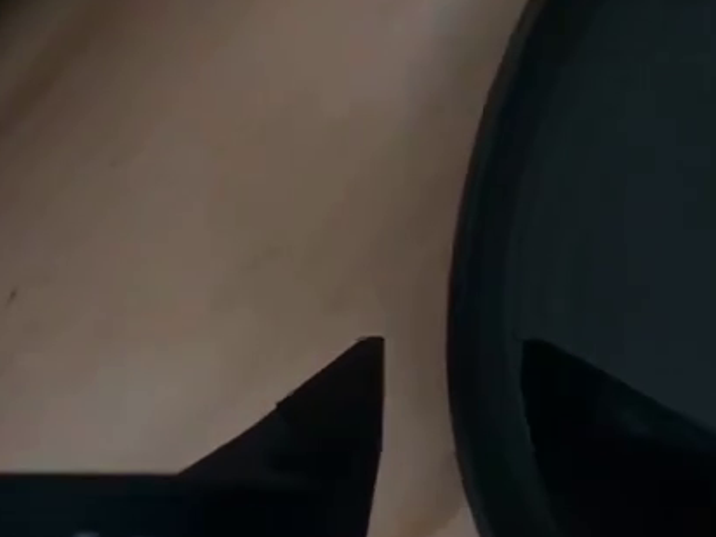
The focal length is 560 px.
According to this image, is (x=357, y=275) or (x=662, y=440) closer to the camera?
(x=662, y=440)

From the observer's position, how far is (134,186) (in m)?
0.115

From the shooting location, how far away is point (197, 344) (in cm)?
12.4

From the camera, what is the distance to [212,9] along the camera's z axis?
0.363 feet

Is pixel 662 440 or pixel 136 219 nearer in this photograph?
pixel 662 440

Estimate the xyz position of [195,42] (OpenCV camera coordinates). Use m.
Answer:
(-0.031, -0.044, 0.112)

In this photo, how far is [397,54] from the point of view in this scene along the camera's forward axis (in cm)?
11.7

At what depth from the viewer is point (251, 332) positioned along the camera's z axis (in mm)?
125

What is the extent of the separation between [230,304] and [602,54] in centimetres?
9.8

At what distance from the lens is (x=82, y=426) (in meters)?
0.124

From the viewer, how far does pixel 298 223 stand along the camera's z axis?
0.121 metres

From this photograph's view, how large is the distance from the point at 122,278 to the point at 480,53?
8.8 cm

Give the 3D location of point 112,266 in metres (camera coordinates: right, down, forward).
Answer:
(-0.049, 0.000, 0.118)

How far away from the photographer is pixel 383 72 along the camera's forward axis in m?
0.117

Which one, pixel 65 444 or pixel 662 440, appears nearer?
pixel 662 440

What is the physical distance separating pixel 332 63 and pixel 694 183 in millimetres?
89

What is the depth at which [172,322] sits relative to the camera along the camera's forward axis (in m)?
0.122

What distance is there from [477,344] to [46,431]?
94mm

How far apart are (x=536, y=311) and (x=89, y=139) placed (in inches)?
3.95

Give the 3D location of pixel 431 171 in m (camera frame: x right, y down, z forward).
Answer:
(0.016, -0.021, 0.123)
